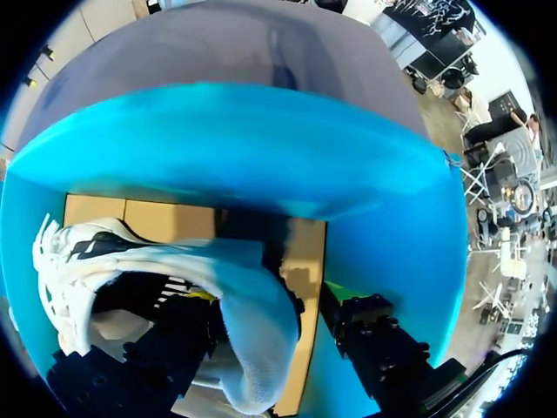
real distance the point at x=200, y=273 to the point at x=354, y=111: 3.3 inches
the white shoe at pixel x=131, y=256 distance to camera: 2.7 inches
Euclidean distance the point at x=205, y=163 to the white shoe at pixel x=131, y=256: 2.4 inches
measured distance the point at x=227, y=65 to the point at x=219, y=170: 9.1 inches
the point at x=227, y=65 vs the point at x=211, y=281 nearer camera: The point at x=211, y=281
real distance the point at x=234, y=210 to the point at x=211, y=281: 3.9 inches
